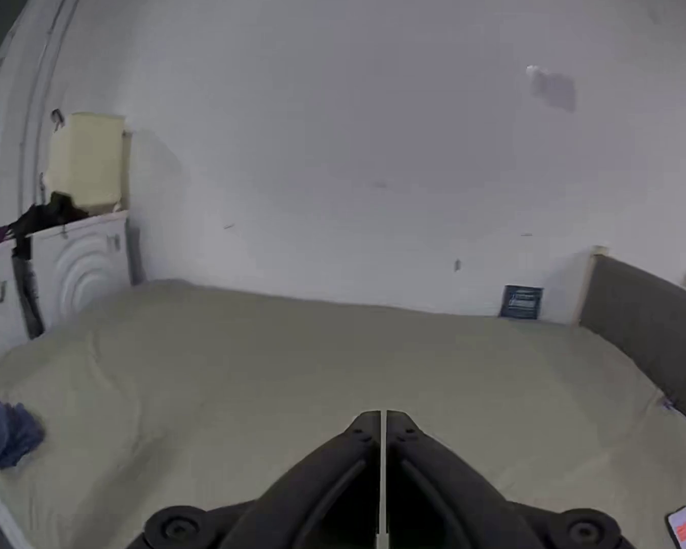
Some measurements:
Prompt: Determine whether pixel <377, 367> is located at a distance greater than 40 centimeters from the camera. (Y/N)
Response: Y

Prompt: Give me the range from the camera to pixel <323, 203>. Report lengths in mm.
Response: 1122 millimeters

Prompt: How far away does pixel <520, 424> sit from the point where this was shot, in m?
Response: 0.465 meters

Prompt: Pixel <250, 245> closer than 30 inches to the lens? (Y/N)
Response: N

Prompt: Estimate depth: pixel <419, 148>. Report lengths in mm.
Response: 995 millimeters

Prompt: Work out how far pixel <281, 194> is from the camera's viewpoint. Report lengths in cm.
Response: 114.5 centimeters

